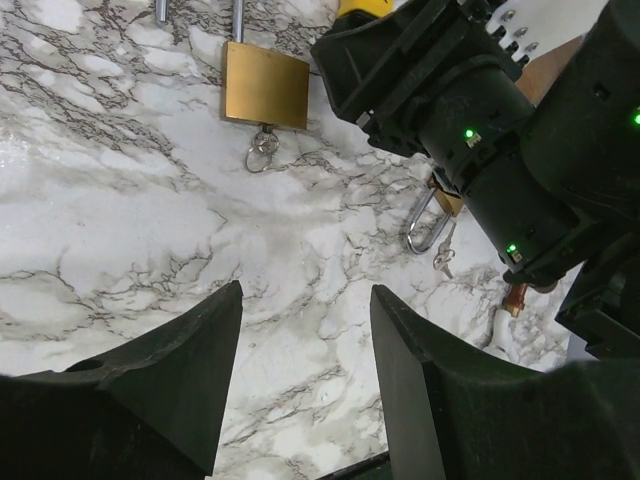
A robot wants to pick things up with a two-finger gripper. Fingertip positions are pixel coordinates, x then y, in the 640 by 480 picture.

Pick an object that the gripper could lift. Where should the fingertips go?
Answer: [[259, 140], [266, 38]]

